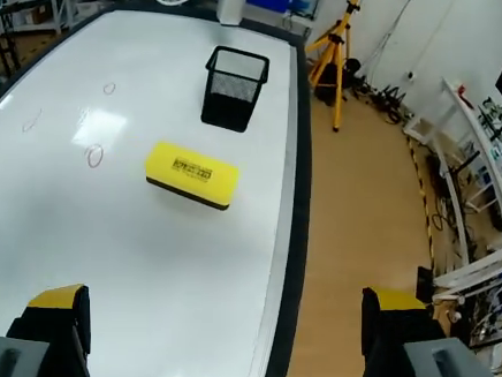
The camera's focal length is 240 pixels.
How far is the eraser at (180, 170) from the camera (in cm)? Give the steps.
Real span ≈ 11.0 cm
Edge pixels: (146, 158), (234, 189)
Span in the image = √((234 - 146)² + (189 - 158)²) = 93 px
Distance = focal length × real span / span in the image = 240 × 11.0 / 93 = 28.4 cm
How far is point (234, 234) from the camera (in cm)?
27.6
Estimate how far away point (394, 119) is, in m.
2.020
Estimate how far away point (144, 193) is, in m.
0.282
